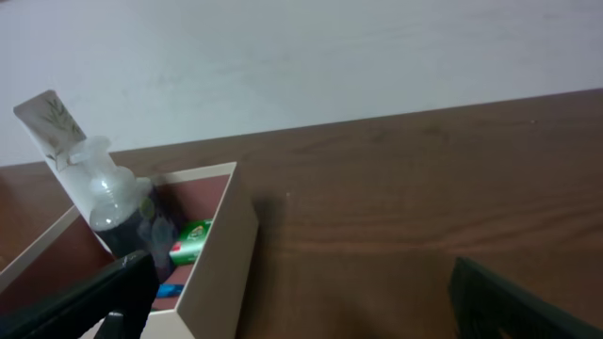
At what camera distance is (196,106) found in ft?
2.138

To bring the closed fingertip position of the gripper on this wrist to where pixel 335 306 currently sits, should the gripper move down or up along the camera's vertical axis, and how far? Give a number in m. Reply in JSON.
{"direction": "down", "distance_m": 0.088}

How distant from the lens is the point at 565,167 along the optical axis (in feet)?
1.184

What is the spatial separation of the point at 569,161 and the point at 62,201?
802mm

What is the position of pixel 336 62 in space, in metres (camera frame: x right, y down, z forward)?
(0.069, -0.192, 0.555)

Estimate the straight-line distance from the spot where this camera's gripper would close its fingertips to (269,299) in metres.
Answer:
0.219

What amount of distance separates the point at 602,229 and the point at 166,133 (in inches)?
28.87

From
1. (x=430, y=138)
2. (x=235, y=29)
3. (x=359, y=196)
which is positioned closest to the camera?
(x=359, y=196)

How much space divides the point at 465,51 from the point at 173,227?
1.726 ft

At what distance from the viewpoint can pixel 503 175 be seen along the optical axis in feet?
1.225

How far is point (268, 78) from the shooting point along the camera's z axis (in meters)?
0.592

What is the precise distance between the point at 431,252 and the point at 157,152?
23.74 inches

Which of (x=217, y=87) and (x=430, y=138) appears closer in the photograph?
(x=430, y=138)

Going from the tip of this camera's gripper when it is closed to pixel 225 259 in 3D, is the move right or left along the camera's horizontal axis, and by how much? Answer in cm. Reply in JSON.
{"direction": "left", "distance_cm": 6.6}

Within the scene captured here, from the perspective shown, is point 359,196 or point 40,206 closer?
point 359,196

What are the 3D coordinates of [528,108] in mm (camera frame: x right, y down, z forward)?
(379, -98, 499)

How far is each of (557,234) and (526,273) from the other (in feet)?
0.207

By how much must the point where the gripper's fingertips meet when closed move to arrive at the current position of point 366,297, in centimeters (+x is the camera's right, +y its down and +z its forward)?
(6.0, 8.0, 17.7)

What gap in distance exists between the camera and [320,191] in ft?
1.394

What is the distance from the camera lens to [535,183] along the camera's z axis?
1.148 ft

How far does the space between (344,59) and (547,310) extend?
53.7cm

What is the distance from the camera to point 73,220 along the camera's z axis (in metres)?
0.336

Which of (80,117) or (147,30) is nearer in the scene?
(147,30)

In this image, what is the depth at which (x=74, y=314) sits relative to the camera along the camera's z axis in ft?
0.212

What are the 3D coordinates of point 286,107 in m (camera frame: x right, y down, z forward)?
(-0.024, -0.122, 0.617)

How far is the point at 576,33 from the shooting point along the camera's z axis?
0.471 metres

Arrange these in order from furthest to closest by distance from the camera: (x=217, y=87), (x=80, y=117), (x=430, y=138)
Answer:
1. (x=80, y=117)
2. (x=217, y=87)
3. (x=430, y=138)
